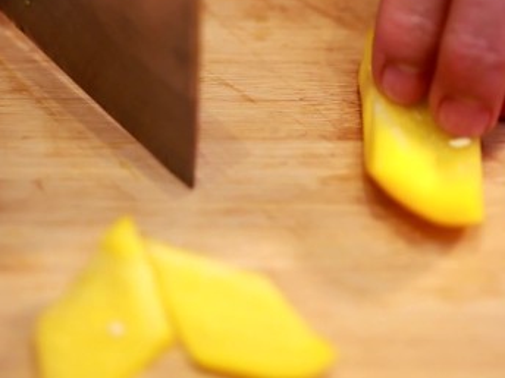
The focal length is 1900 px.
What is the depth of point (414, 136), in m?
0.45
